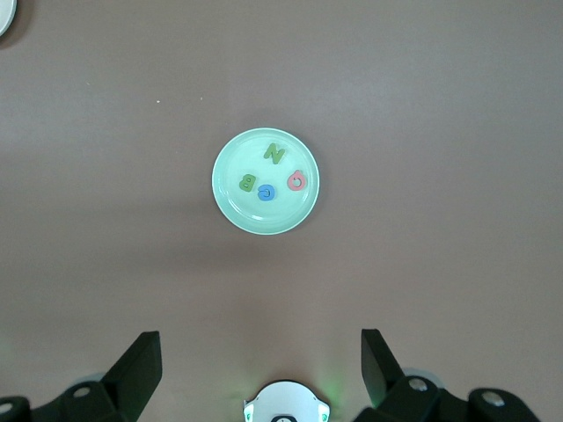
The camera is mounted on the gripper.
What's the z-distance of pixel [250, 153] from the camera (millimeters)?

Depth: 641 millimeters.

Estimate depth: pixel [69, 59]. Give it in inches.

Looks like 24.5 inches.

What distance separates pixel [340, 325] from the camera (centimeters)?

About 70.9 centimeters.

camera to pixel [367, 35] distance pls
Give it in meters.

It's 0.595 meters away.

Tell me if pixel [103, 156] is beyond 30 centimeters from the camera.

yep

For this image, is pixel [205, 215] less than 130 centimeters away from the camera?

yep

